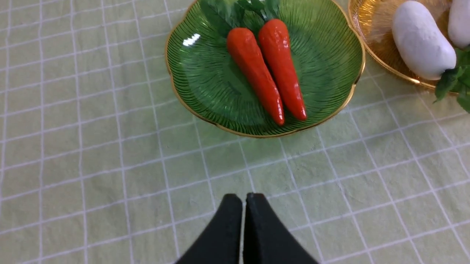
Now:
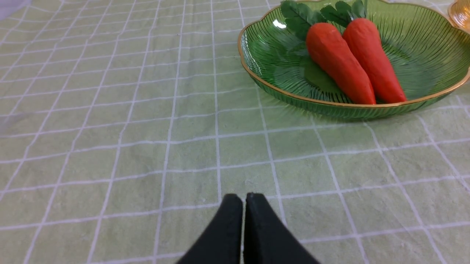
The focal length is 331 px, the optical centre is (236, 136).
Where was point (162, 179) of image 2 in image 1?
[125, 207]
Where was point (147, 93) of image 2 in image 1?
[90, 111]
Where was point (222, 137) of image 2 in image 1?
[167, 158]
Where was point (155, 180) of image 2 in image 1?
[120, 209]
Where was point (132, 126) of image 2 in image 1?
[86, 154]
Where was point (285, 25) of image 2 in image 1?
[206, 23]
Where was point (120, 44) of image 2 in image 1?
[45, 43]
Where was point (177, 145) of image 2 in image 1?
[130, 171]
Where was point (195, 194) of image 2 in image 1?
[153, 217]
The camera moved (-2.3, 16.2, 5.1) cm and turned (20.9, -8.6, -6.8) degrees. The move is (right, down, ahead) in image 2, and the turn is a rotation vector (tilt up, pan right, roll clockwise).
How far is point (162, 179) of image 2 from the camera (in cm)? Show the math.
In image 1: (125, 207)
Lens distortion: small
With the camera's turn undone = (125, 207) rotated by (-20.9, 8.6, 6.8) degrees = (150, 331)
Disparity in y = 331 − 179 = 152 px
Pixels from centre = 331 − 136 = 195 px
Depth = (focal length × move down − pixels from centre × move ahead) ÷ disparity = (331 × 16.2 − 195 × 5.1) ÷ 152 = (5362.2 − 994.5) ÷ 152 = 4367.7 ÷ 152 = 28.7 cm
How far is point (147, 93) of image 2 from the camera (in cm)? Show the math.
In image 1: (90, 111)
Lens distortion: small
With the camera's turn undone = (90, 111) rotated by (-20.9, 8.6, 6.8) degrees = (140, 218)
Disparity in y = 218 − 93 = 125 px
Pixels from centre = 218 − 136 = 82 px
Depth = (focal length × move down − pixels from centre × move ahead) ÷ disparity = (331 × 16.2 − 82 × 5.1) ÷ 125 = (5362.2 − 418.2) ÷ 125 = 4944 ÷ 125 = 39.6 cm
